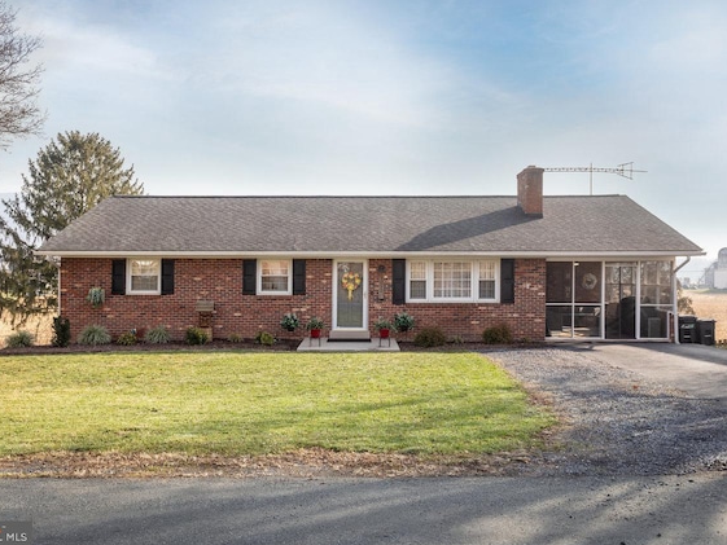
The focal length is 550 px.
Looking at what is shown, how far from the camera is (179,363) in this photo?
38.6ft

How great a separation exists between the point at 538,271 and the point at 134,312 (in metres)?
11.7

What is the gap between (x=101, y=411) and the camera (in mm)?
7268

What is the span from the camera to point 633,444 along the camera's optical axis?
19.3ft

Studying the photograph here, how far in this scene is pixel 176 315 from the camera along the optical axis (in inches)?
621

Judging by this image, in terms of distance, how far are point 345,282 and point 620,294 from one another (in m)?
8.14

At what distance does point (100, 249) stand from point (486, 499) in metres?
14.0

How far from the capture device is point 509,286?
1580 centimetres

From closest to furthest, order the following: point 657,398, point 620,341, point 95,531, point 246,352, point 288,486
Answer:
point 95,531, point 288,486, point 657,398, point 246,352, point 620,341

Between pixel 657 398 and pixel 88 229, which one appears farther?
pixel 88 229

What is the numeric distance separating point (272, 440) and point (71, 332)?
12.4 metres

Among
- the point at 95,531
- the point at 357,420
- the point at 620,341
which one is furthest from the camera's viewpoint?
the point at 620,341

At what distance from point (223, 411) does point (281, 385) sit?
6.57 ft

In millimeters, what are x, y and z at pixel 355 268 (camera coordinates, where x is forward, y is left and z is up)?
(15991, 227, 113)

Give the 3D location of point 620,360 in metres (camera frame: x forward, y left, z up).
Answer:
(12.38, -5.73, -1.97)

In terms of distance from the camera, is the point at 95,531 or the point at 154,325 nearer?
the point at 95,531

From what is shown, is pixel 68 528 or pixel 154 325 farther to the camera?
pixel 154 325

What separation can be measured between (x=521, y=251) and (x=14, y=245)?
25.2 metres

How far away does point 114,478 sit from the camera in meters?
4.80

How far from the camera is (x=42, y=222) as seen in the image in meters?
27.6

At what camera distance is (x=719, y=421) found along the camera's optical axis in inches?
272

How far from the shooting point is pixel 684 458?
5440mm

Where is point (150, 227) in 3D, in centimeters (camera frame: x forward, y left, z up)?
(1707, 661, 141)
